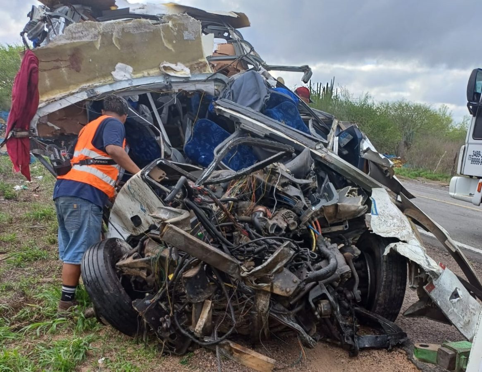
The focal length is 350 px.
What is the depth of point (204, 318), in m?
2.154
